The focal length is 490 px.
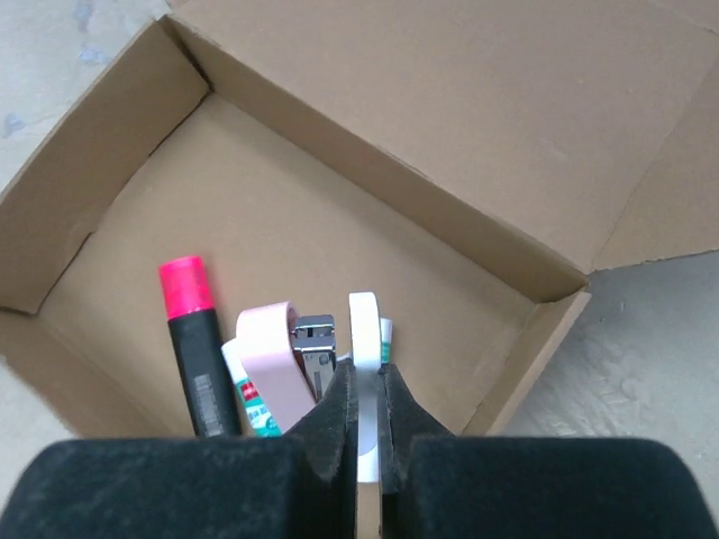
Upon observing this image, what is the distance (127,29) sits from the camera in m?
0.34

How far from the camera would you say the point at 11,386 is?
29.5 centimetres

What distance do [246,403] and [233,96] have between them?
18.3 cm

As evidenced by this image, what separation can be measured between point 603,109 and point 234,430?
0.829ft

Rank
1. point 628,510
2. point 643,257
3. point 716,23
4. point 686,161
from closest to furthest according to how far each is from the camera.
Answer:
point 628,510 < point 643,257 < point 686,161 < point 716,23

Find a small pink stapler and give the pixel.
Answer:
(363, 338)

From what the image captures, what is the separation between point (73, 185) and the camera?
27.8 centimetres

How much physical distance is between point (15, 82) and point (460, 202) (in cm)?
32.1

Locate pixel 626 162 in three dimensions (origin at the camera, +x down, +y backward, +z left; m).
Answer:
(-0.051, -0.229, -0.128)

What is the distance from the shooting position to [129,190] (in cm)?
31.0

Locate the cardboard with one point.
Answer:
(340,215)

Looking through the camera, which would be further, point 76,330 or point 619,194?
point 76,330

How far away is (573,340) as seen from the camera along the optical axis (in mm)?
259

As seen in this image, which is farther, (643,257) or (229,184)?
(229,184)

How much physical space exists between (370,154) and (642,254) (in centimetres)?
13.1

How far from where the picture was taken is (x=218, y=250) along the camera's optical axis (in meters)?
0.29

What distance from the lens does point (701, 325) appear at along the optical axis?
0.824ft

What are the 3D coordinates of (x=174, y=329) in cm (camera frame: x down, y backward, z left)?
(3.3, -27.0, 10.1)

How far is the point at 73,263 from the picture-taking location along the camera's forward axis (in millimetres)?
304
